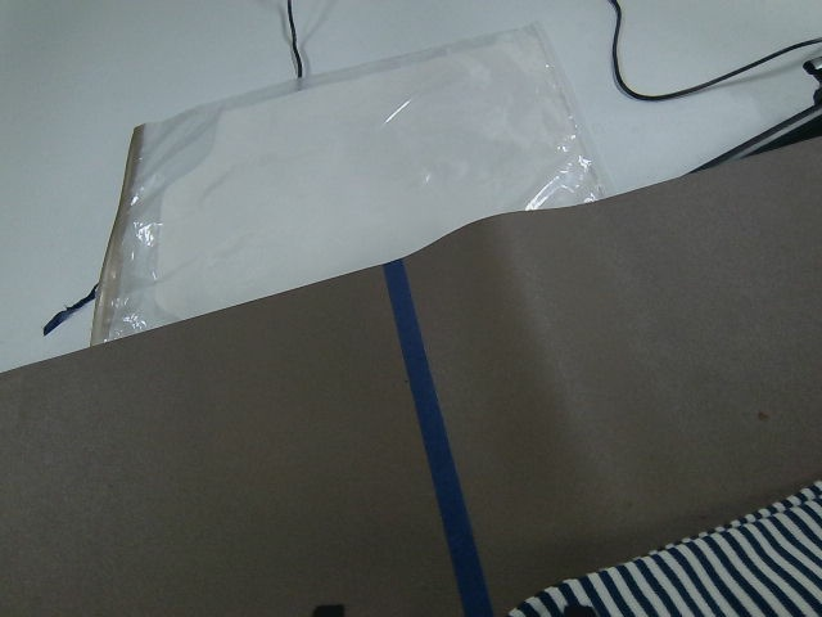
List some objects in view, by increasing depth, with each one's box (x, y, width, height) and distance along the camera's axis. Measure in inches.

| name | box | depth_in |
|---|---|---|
| striped fabric | [509, 482, 313, 135] | 7.4 |
| blue tape strip | [383, 260, 110, 357] | 8.6 |
| clear plastic bag | [92, 26, 512, 317] | 18.6 |

